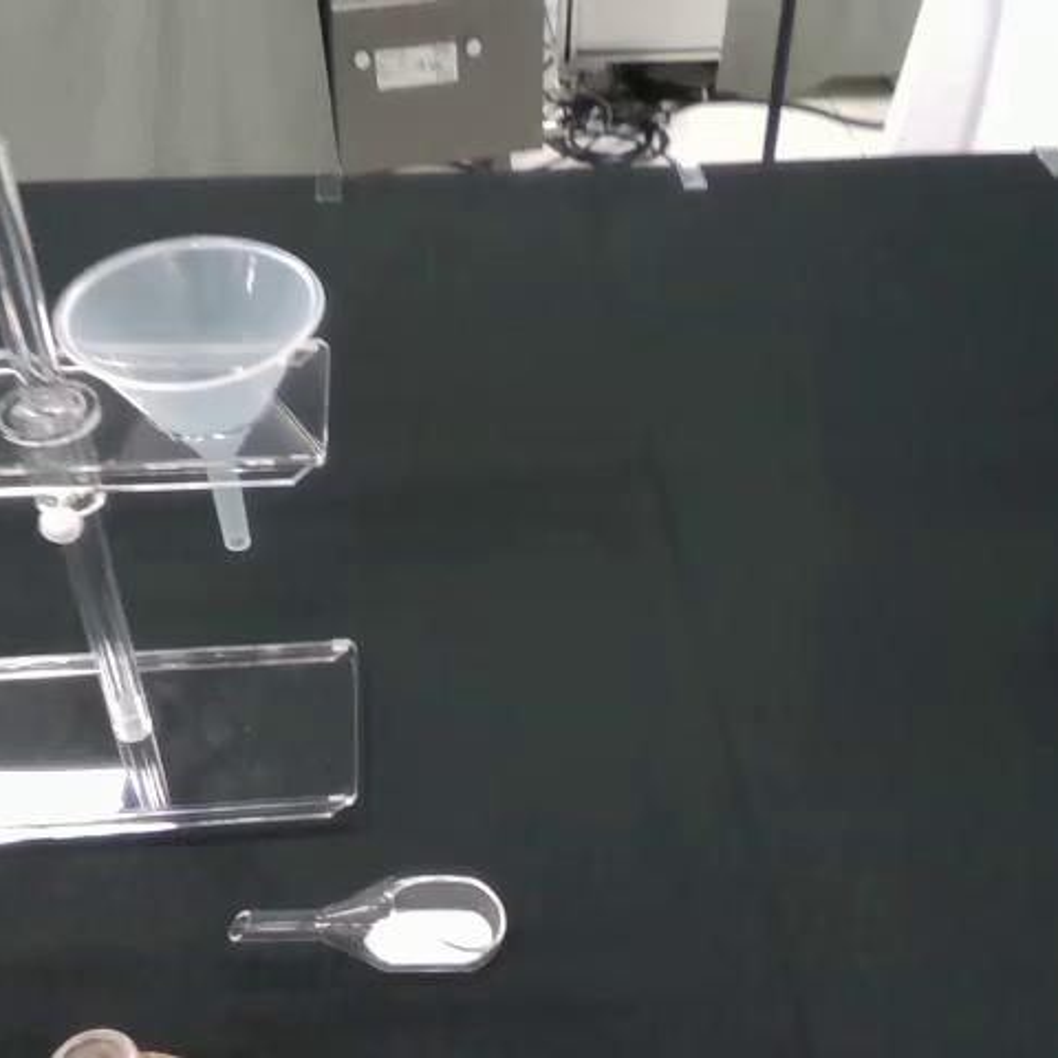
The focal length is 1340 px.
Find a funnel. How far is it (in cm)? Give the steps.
Location: (192, 325)
Endpoints: (153, 419), (318, 283)
Size in pixels = sqrt((318 - 153)**2 + (419 - 283)**2) = 214 px
Physical size ~ 7.3 cm
Distance from the camera = focal length * physical size / size in pixels = 1340 * 7.3 / 214 = 45.7 cm
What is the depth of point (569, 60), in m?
2.29
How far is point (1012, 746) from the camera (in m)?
0.61
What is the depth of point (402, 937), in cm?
52.4
